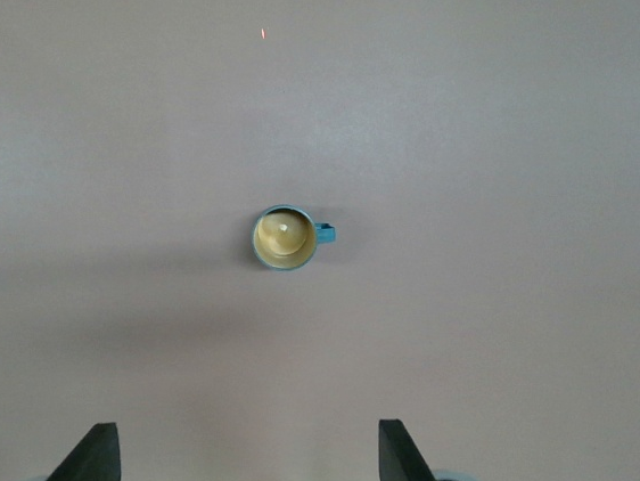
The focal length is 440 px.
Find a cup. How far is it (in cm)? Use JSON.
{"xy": [287, 237], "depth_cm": 63.3}
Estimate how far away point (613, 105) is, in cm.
60.2
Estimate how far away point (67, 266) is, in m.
0.65
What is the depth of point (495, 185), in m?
0.62
